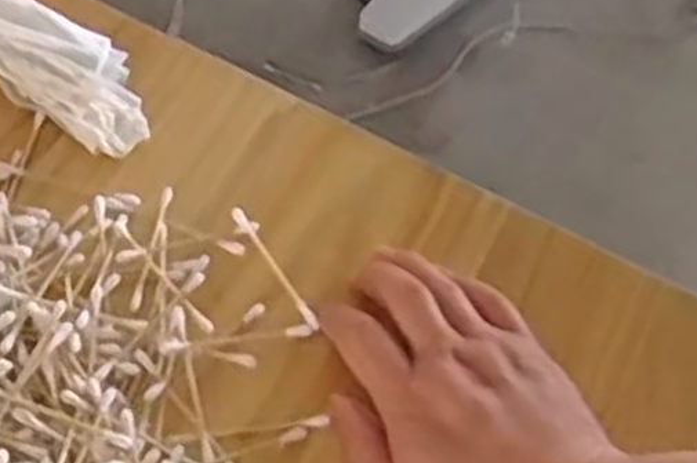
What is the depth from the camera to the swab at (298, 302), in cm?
52.7
